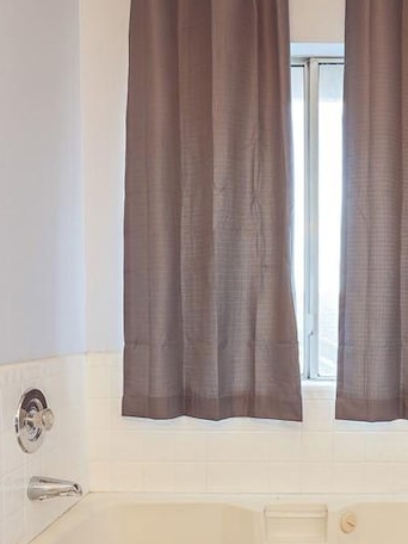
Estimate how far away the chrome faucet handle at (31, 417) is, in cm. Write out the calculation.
Edges: (43, 392), (23, 452)
Actual span ~ 17.0 cm
Apparent span = sqrt((43 - 23)**2 + (452 - 392)**2) = 63 px
Focal length ~ 620 px
Distance = focal length * actual span / apparent span = 620 * 17.0 / 63 = 167.3 cm
